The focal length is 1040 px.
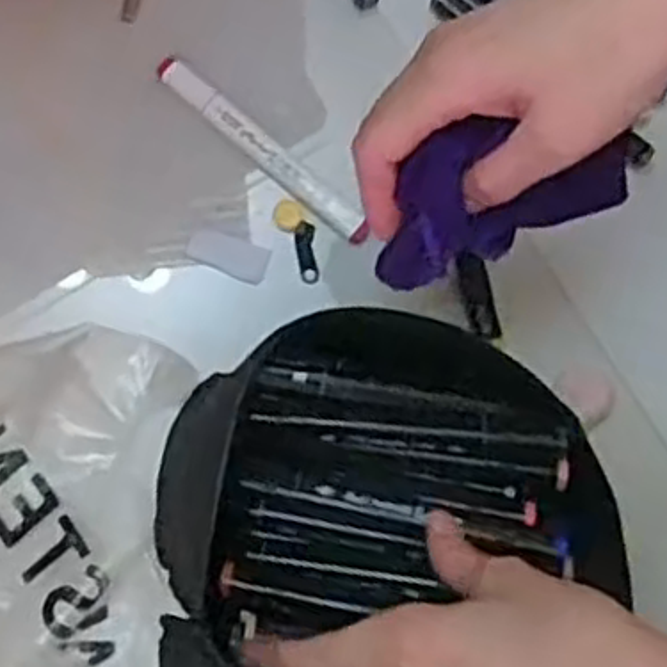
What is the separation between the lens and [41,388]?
574 millimetres

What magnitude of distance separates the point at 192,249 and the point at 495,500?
217 mm

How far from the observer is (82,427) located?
0.568 m

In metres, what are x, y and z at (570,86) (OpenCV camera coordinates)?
(0.082, -0.086, 0.357)

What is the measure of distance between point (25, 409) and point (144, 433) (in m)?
0.067

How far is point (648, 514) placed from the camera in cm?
59.3

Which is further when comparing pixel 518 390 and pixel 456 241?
pixel 518 390

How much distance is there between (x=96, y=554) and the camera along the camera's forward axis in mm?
548

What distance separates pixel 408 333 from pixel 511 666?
0.497ft

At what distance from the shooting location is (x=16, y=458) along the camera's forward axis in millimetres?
568

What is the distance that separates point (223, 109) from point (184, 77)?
0.109 ft

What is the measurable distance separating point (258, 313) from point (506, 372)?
0.158m

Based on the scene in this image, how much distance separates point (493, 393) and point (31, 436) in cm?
25.1

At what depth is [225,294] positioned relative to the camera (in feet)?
1.911

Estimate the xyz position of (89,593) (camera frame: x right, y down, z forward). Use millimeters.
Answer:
(-123, 126, 540)

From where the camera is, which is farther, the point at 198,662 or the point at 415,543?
the point at 415,543

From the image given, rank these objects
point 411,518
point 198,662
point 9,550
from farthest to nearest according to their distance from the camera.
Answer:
point 9,550, point 411,518, point 198,662

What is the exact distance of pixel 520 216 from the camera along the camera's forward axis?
1.315 ft

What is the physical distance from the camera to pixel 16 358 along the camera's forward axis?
0.576 metres

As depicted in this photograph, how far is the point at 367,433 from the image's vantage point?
1.572 ft

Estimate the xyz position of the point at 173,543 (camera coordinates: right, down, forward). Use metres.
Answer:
(-0.082, 0.103, 0.547)

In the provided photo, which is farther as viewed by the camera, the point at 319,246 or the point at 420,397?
the point at 319,246

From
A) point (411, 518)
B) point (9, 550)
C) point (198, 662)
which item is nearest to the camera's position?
point (198, 662)
